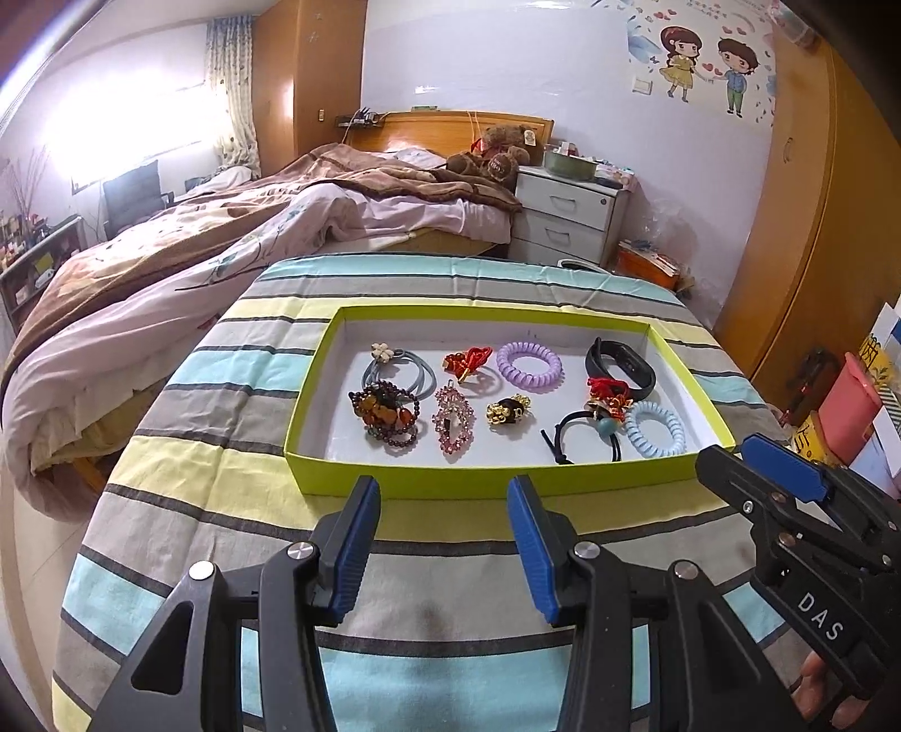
**Question:** Suppose a bug flipped the camera feed horizontally. Would the black wristband then show up to the left or right of the red knotted ornament?
[a] right [b] left
**Answer:** [b]

**Question:** Starting your eye at the red knotted ornament in the image and moving it to the black wristband, does your gaze move right or left?
[a] left [b] right
**Answer:** [b]

**Question:** In the picture, is moving to the striped cloth @ <226, 496> from the centre a move away from or towards the left edge?
[a] away from [b] towards
**Answer:** [b]

**Question:** Which side edge, left or right, could the teal bead @ <607, 426> reach with the shorter sideways trip?
[a] right [b] left
**Answer:** [a]

